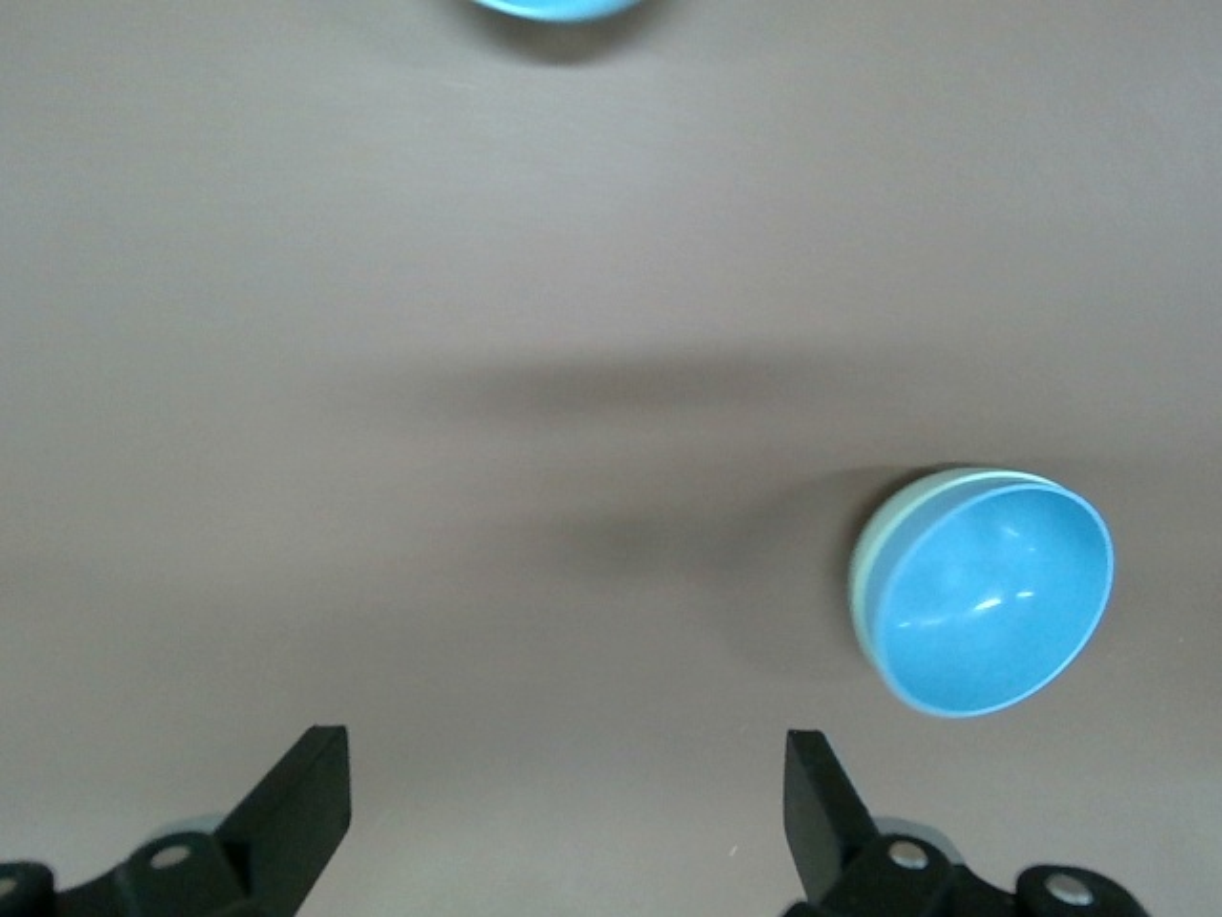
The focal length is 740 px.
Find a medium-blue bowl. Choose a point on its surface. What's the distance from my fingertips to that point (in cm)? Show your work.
Where the fingertips would meet: at (570, 746), depth ≈ 16.4 cm
Medium-blue bowl: at (982, 564), depth ≈ 42.6 cm
Forward = object depth − fingertip depth = 42.6 − 16.4 = 26.2 cm
Right of the fingertips ≈ 22.2 cm
Down from the fingertips ≈ -0.6 cm
Straight-line distance = √(forward² + right² + down²) = √(26.2² + 22.2² + (-0.6)²) = 34.3 cm
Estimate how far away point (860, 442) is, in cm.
41.9
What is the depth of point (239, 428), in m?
0.39
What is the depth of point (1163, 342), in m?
0.41
